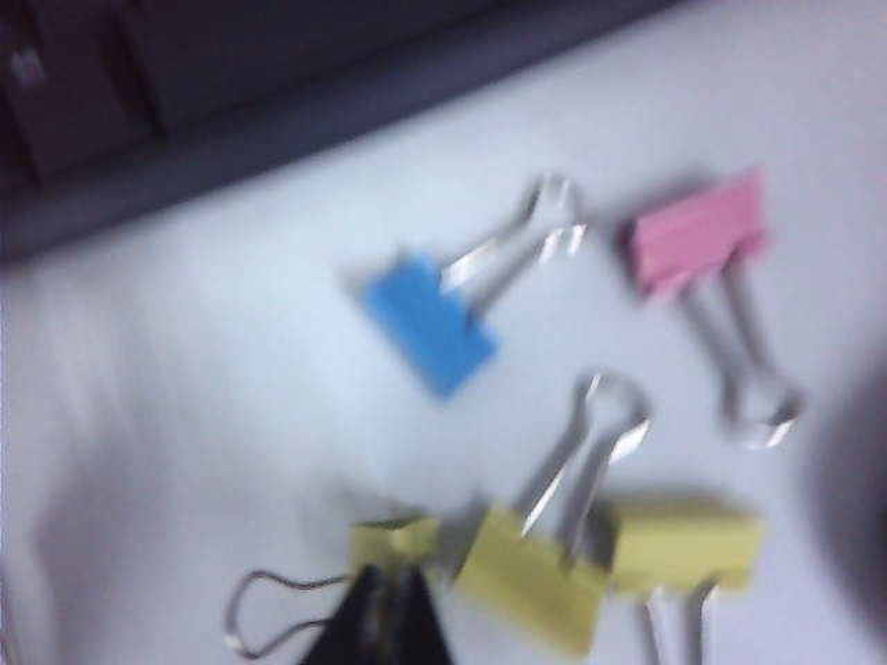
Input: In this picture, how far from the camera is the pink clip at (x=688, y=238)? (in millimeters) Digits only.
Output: 120
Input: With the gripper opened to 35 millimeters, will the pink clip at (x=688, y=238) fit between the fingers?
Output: yes
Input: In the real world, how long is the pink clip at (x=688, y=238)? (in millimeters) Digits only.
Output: 26
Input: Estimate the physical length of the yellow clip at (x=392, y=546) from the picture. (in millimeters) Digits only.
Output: 16
